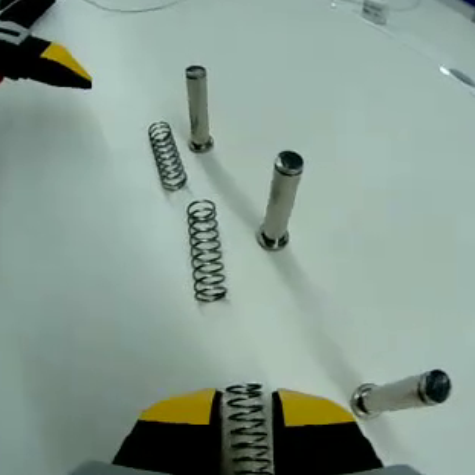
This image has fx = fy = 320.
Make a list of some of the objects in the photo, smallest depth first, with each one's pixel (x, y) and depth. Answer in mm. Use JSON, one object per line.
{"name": "silver metal pin", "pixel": [432, 388], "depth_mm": 80}
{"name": "silver metal pin", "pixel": [287, 167], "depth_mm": 121}
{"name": "silver metal pin", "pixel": [200, 141], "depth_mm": 197}

